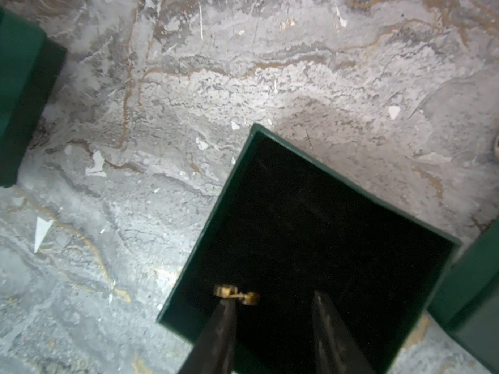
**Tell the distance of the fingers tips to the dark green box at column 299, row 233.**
roughly 3.3 cm

